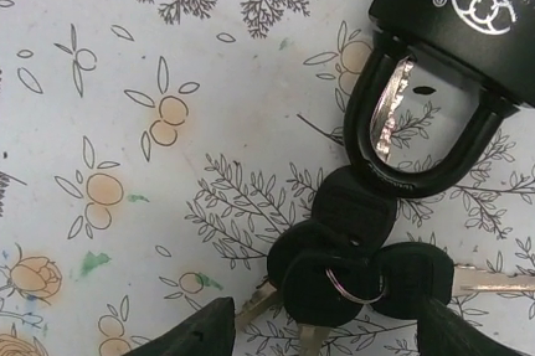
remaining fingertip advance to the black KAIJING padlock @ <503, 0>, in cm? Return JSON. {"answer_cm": 4.1}
